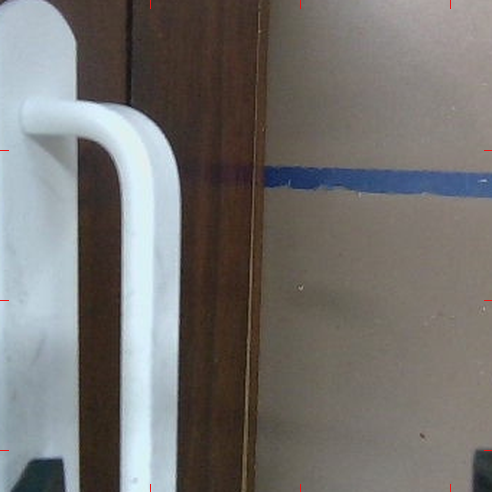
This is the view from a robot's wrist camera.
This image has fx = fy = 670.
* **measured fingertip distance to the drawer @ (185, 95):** 116 millimetres
